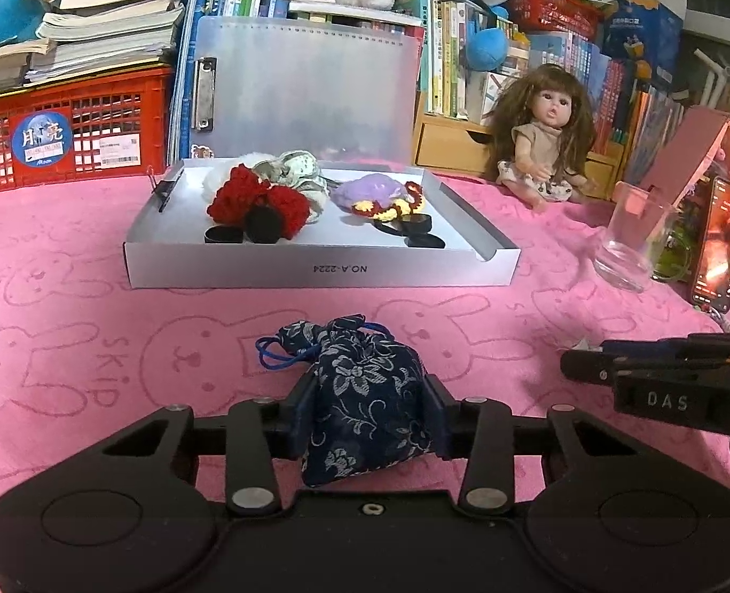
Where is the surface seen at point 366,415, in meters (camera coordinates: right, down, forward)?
(0.000, 0.043, 0.139)

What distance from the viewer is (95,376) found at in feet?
0.584

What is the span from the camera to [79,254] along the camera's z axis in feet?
0.893

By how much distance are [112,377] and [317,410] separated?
12.8cm

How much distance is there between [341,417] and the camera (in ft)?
0.445

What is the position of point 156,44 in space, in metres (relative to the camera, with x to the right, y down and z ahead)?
(-0.256, -0.304, 0.362)

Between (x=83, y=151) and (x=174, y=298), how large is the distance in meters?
0.366

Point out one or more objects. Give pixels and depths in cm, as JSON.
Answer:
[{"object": "dark blue flowered pouch", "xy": [363, 398], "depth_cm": 14.2}, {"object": "grey tray", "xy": [320, 269], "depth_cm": 27.3}, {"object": "pink cloth", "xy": [80, 334], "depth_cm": 20.0}]

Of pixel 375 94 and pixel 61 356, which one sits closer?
pixel 61 356

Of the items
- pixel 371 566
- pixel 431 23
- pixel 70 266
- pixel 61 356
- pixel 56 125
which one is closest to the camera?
pixel 371 566

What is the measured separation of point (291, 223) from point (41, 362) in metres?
0.228

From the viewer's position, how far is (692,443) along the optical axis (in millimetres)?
188

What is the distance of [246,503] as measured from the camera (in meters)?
0.059

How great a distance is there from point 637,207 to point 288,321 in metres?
0.426

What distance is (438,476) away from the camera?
0.166 meters

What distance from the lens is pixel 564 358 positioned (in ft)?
0.739

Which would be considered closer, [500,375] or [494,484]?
[494,484]

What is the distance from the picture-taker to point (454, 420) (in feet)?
0.337
